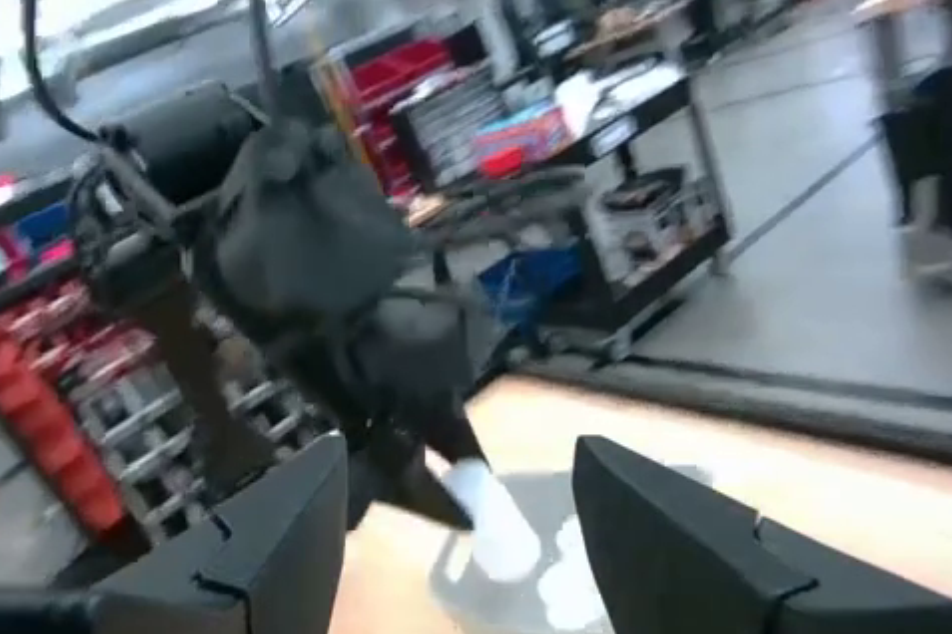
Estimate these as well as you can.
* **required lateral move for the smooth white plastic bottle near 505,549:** Right
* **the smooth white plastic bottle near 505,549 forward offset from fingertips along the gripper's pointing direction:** 28.4 centimetres
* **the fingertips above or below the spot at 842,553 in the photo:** Above
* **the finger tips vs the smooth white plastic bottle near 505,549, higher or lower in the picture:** Higher
